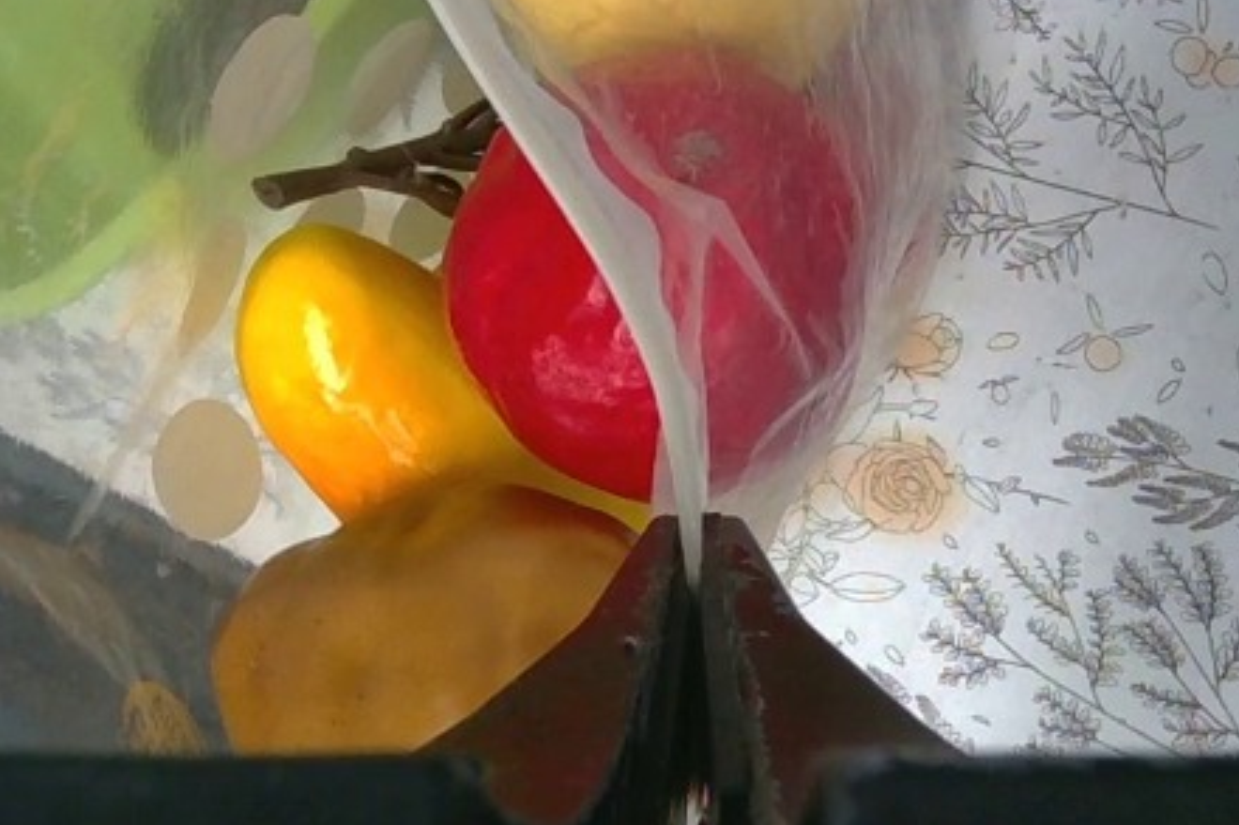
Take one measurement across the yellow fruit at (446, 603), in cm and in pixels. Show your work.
Real size ≈ 7.4 cm
Edge pixels: (222, 709), (617, 524)
Size in pixels = √((617 − 222)² + (709 − 524)²) = 436 px
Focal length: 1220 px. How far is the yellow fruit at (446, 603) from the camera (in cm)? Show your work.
Depth = focal length × real size / size in pixels = 1220 × 7.4 / 436 = 20.7 cm
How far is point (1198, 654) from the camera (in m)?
0.315
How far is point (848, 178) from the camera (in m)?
0.196
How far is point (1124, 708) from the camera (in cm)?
32.3
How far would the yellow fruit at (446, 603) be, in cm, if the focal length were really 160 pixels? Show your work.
Depth = focal length × real size / size in pixels = 160 × 7.4 / 436 = 2.7 cm
